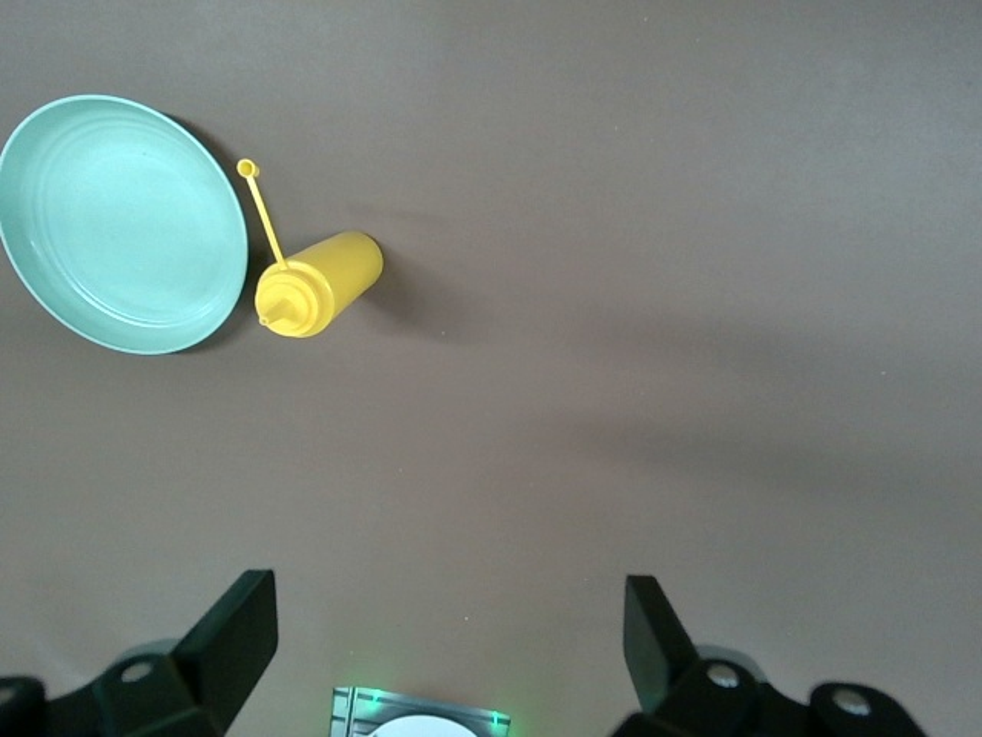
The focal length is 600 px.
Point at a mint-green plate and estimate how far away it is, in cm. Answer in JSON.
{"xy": [125, 226], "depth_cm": 48.7}
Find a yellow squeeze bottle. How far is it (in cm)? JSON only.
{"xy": [304, 290], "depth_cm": 35.2}
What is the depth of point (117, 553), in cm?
59.9
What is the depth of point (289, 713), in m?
0.660
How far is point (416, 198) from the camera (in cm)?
47.2
